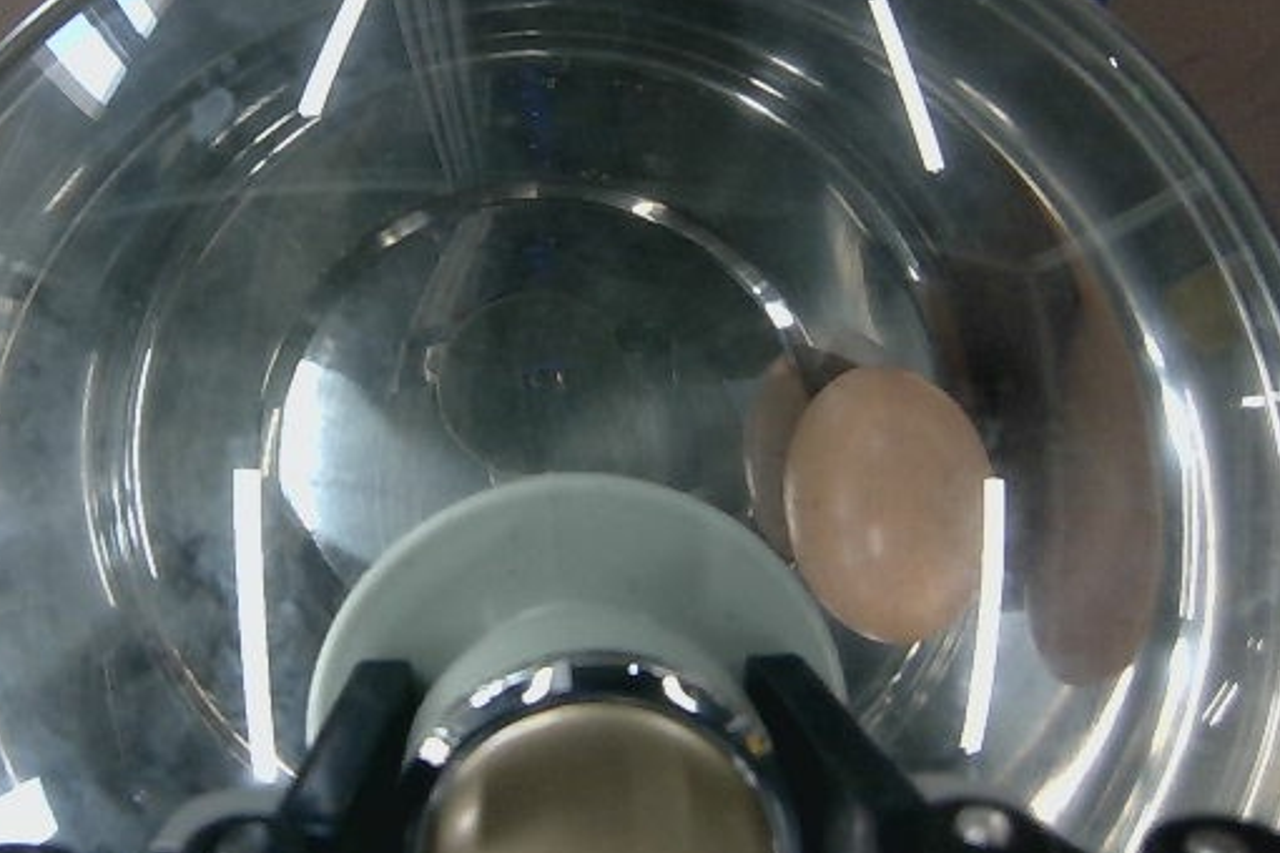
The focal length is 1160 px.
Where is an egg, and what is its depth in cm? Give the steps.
Location: (887, 470)
Edges: (869, 635), (899, 368)
Apparent span = sqrt((899 - 869)**2 + (635 - 368)**2) = 269 px
Real span ~ 5.6 cm
Depth = focal length * real span / apparent span = 1160 * 5.6 / 269 = 24.1 cm
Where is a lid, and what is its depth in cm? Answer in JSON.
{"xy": [468, 161], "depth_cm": 24.1}
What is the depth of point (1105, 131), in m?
0.174
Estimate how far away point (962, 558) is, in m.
0.229
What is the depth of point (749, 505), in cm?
25.0
